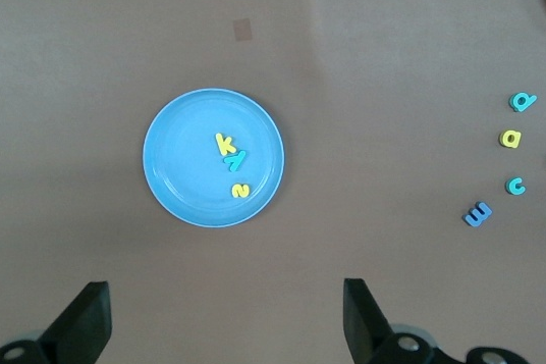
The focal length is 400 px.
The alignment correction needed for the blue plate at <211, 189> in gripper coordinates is 5.2 cm left and 4.9 cm down.
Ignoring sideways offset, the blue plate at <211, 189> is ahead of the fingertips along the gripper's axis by 41.2 cm.
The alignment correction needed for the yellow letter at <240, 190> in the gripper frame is 0.9 cm left and 4.9 cm down.
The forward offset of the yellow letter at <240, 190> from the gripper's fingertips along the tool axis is 40.8 cm.
